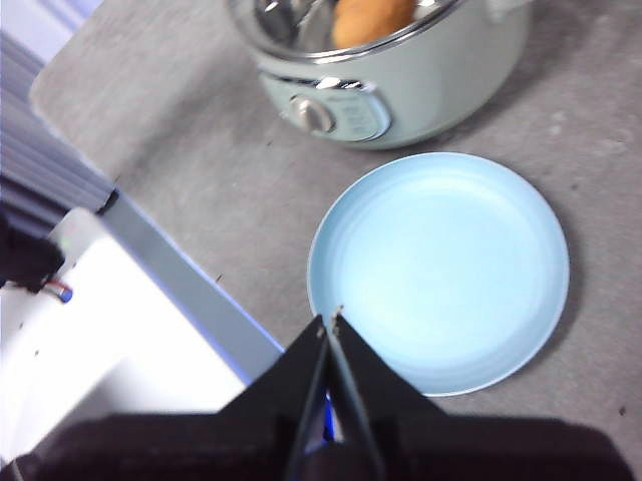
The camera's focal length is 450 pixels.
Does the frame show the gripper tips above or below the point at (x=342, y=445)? The gripper tips appear above the point at (x=342, y=445) in the frame.
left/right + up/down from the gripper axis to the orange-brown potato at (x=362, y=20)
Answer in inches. The alignment correction needed for the orange-brown potato at (x=362, y=20) in gripper coordinates is 1.1 inches right and 4.1 inches up.
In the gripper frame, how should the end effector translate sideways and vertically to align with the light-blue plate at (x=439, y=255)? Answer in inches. The alignment correction needed for the light-blue plate at (x=439, y=255) in the tool frame is 3.7 inches right and 3.0 inches down.
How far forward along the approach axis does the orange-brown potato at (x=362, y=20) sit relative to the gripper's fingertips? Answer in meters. It's 0.298 meters.
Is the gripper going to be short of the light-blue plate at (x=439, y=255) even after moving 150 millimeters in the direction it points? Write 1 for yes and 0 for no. 1
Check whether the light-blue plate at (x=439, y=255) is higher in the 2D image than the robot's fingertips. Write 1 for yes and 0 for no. 1.
